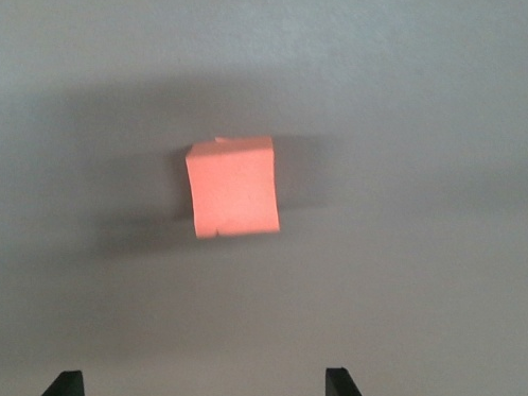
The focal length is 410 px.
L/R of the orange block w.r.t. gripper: right
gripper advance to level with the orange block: 14.3 centimeters
